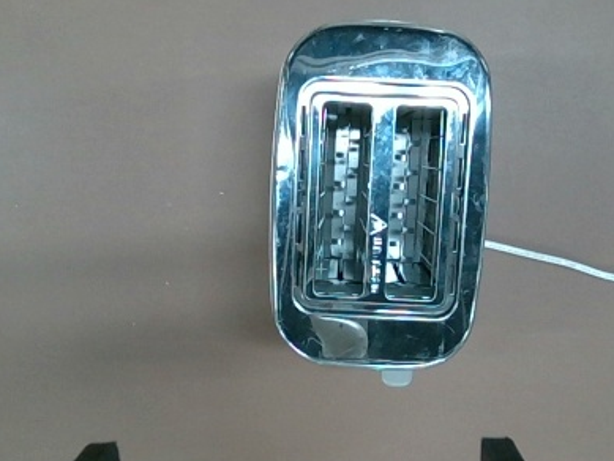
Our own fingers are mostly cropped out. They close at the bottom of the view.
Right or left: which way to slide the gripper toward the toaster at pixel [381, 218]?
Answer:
right
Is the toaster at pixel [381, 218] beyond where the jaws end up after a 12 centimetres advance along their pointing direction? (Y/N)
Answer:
Y
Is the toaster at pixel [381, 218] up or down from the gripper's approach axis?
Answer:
up
